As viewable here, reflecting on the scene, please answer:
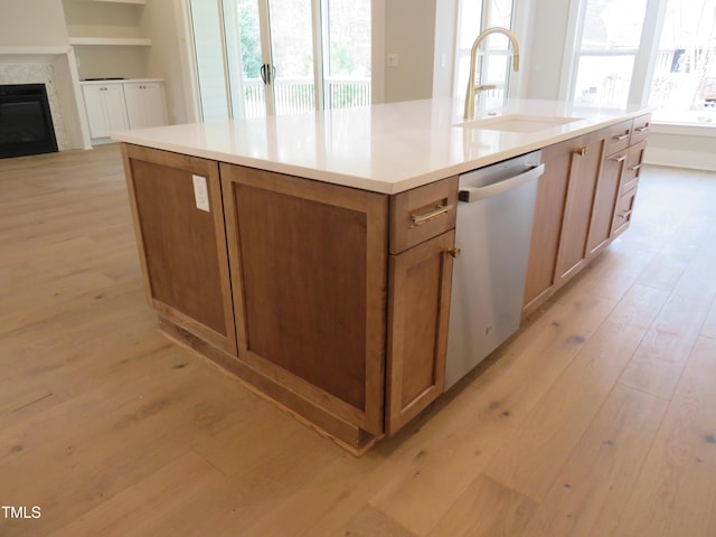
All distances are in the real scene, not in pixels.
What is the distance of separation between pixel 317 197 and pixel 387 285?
30cm

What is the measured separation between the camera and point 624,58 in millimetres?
5637

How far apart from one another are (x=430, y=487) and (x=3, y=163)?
20.7 feet

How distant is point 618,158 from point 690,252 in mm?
976

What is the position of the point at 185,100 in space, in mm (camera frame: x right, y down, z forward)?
(-2360, -2299, 6926)

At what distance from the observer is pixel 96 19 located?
7059 millimetres

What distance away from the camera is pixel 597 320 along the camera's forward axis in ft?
7.82

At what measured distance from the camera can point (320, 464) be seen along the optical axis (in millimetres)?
1528

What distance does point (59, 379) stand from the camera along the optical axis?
76.2 inches

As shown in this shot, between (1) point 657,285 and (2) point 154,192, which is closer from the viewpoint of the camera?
(2) point 154,192

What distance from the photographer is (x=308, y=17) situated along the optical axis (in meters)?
5.35

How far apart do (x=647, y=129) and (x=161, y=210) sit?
2.79 metres

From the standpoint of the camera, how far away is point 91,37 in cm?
693

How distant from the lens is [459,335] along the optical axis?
1.68m

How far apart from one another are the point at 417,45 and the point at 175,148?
3.43 m

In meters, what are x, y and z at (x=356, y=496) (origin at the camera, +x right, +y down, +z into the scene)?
(0.00, 0.64, 1.42)

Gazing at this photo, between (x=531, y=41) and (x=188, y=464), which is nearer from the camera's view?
(x=188, y=464)

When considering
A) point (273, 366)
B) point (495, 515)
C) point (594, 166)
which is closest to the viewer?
point (495, 515)

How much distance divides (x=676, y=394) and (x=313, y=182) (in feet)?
5.03

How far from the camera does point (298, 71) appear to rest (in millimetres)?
5707

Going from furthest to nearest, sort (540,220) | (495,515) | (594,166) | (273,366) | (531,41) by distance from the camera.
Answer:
(531,41), (594,166), (540,220), (273,366), (495,515)

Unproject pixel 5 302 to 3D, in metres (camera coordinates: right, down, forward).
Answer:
(-1.77, 0.17, 2.54)
